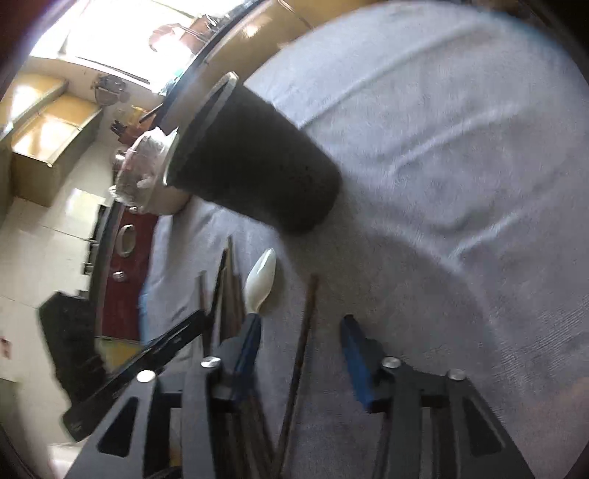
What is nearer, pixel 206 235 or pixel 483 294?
pixel 483 294

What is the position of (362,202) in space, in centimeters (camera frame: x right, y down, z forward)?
(4.1, -3.7, 13.9)

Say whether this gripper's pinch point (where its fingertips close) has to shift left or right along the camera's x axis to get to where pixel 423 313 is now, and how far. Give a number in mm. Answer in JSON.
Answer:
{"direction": "right", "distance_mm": 62}

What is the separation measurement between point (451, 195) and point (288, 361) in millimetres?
148

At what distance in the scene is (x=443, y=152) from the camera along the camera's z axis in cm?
10.6

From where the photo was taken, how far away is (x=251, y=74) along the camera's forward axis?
0.727 m

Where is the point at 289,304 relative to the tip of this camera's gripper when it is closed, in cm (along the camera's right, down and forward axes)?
(-0.7, -0.4, 3.1)

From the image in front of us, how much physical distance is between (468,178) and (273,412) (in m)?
0.205

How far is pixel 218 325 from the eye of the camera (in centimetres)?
21.6

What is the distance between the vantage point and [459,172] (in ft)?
0.322

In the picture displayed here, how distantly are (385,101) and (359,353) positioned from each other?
183mm

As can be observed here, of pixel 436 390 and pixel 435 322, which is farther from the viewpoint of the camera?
pixel 435 322

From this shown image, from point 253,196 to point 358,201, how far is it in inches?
2.65

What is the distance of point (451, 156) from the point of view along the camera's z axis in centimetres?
10.2

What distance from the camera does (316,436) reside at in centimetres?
11.7

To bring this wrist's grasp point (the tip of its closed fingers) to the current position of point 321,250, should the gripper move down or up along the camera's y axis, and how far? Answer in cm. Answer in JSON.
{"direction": "up", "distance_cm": 4.3}

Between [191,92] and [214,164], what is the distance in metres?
1.031

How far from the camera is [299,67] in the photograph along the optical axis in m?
0.259

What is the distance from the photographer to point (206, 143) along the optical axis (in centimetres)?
8.8

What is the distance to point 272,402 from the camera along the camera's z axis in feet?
0.486

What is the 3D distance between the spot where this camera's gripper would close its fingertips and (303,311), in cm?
2.2

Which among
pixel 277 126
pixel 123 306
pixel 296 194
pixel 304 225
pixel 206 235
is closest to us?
pixel 277 126

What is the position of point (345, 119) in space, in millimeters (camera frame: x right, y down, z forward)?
(40, -121, 166)

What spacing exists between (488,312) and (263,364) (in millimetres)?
156

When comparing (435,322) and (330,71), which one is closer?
(435,322)

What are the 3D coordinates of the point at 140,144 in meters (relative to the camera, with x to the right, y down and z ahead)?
(-0.283, -0.206, 0.293)

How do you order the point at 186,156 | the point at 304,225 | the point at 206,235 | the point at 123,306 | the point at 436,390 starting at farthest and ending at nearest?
the point at 123,306
the point at 206,235
the point at 304,225
the point at 186,156
the point at 436,390
